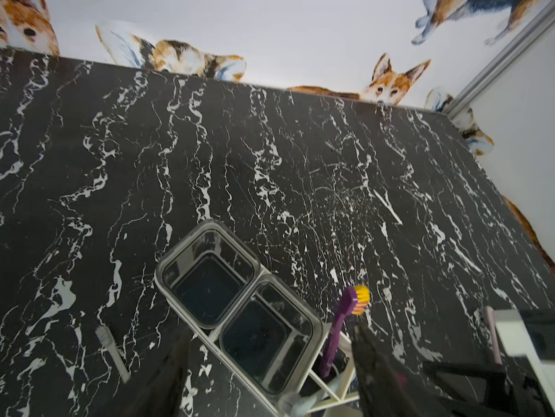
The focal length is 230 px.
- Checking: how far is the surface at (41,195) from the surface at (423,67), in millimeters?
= 823
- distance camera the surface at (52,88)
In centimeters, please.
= 38.2
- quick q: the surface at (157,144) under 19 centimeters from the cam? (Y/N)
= N
